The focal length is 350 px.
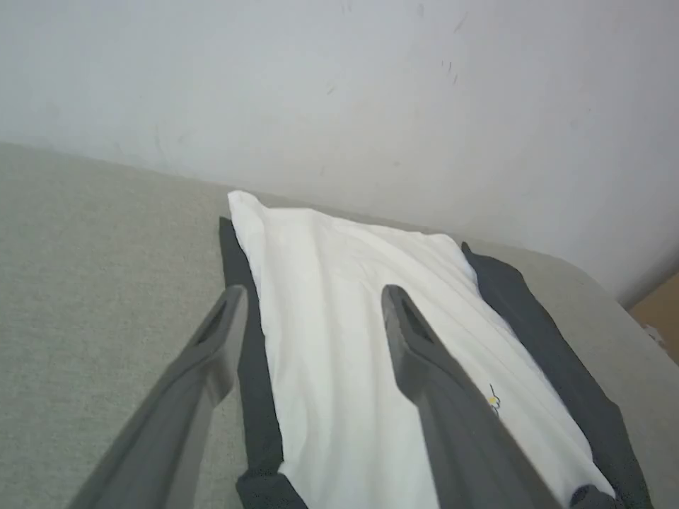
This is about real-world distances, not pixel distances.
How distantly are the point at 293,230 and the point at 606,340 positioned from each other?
0.44 m

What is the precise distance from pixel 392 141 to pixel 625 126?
0.45 m

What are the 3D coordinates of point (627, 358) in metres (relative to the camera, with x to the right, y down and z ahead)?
(0.378, 0.137, 0.457)

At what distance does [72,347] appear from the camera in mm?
214

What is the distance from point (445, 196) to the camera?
68.4cm

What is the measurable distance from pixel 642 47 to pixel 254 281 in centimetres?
70.7

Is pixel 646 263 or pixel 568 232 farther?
pixel 646 263

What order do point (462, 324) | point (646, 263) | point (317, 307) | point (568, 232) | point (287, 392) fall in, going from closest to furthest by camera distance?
point (287, 392), point (317, 307), point (462, 324), point (568, 232), point (646, 263)

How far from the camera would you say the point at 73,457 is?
177 mm

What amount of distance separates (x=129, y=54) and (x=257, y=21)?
0.573 feet

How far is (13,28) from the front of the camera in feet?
1.27

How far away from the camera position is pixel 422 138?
590 mm

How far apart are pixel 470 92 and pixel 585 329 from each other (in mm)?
386

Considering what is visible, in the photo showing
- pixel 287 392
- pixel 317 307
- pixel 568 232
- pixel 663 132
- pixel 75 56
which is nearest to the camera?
pixel 287 392

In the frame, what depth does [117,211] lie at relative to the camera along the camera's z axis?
12.89 inches

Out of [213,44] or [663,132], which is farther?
[663,132]

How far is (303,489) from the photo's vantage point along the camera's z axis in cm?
20.1

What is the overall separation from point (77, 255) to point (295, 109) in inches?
14.38

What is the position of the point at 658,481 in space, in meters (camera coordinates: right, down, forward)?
(0.300, 0.214, 0.320)

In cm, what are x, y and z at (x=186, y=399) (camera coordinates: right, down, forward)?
(-3.0, 2.8, 6.6)

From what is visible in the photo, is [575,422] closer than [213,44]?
Yes

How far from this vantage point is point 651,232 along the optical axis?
34.46 inches

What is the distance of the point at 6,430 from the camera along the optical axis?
0.17m
